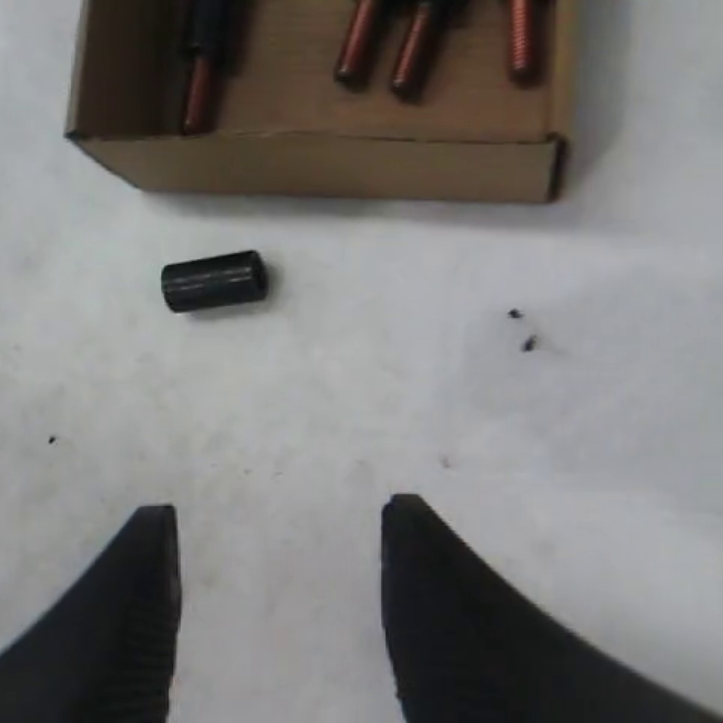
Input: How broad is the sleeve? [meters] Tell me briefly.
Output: Somewhere near 0.017 meters.
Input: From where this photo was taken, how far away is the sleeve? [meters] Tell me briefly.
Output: I'd say 0.251 meters.
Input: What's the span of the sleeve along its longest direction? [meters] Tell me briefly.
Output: I make the sleeve about 0.036 meters.
